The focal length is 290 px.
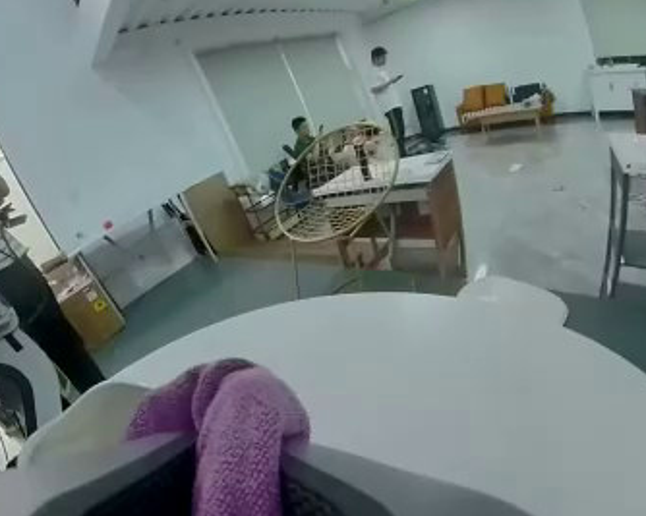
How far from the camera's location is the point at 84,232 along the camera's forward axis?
6.970 feet

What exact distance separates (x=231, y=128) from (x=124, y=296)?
8.088ft

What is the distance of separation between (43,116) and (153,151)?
3.907ft

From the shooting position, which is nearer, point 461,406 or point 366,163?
point 461,406

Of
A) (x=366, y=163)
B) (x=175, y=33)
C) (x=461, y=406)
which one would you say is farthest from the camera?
(x=175, y=33)

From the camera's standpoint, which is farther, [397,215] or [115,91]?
[115,91]

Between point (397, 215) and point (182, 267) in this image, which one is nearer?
point (397, 215)

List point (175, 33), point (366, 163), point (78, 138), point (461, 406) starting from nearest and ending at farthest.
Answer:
1. point (461, 406)
2. point (366, 163)
3. point (78, 138)
4. point (175, 33)

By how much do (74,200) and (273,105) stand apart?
3.002 metres

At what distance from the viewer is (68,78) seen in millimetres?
1963

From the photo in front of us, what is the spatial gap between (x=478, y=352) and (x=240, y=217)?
329.0 cm

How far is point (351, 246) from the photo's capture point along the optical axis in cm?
175.7

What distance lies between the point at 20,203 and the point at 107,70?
1.676 metres

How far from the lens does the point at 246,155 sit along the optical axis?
3.659 metres

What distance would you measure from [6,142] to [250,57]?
10.743 ft

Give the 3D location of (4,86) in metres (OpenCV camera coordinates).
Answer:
(-2.739, -1.821, 1.498)

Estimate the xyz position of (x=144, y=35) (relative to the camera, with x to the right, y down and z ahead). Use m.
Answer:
(-1.765, -2.627, 2.511)

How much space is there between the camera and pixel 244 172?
11.919 feet

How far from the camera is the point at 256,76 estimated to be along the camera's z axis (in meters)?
3.778

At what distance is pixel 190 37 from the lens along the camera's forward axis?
2.949 m

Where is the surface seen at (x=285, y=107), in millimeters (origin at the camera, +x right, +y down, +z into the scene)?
(-450, -2235, 4179)

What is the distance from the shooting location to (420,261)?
152.1 centimetres

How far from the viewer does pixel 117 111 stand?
237.3cm
